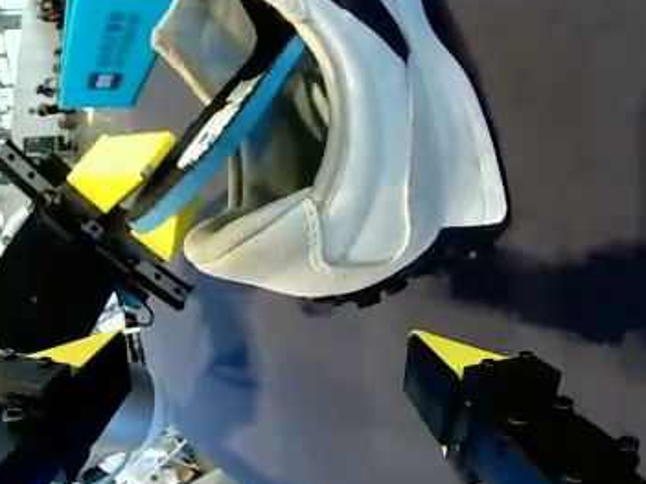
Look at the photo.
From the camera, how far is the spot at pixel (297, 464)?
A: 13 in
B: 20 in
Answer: A: 13 in
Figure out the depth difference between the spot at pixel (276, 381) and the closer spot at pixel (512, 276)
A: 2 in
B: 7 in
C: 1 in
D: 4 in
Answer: B: 7 in
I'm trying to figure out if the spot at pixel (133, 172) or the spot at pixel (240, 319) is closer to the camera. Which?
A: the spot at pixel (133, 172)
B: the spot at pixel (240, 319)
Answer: A: the spot at pixel (133, 172)
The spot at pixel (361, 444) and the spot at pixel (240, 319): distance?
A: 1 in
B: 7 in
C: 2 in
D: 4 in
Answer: B: 7 in
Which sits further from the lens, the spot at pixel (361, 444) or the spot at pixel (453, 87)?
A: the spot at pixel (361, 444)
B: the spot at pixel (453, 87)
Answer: A: the spot at pixel (361, 444)
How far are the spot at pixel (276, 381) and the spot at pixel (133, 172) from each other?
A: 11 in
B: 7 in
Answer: A: 11 in
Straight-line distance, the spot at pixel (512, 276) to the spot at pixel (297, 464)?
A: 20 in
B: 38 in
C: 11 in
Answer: C: 11 in
